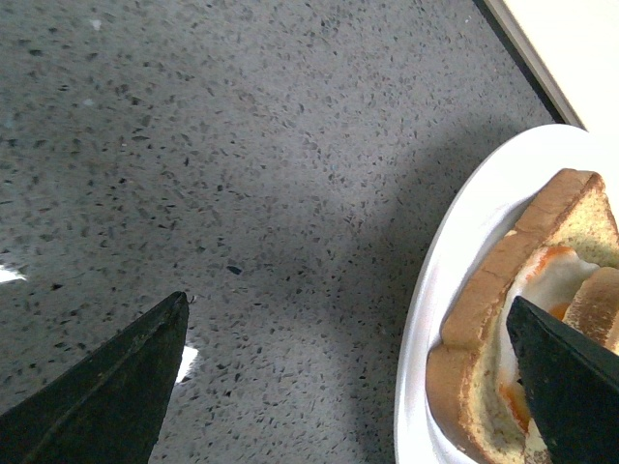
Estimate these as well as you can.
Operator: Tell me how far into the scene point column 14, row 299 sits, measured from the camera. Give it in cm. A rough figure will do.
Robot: 10
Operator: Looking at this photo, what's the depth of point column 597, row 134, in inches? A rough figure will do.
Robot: 10
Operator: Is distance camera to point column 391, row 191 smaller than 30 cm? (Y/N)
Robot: Y
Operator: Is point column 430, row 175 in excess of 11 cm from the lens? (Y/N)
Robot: Y
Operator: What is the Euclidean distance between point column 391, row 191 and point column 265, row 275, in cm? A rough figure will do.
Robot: 7
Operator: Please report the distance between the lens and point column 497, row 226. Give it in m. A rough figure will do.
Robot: 0.19
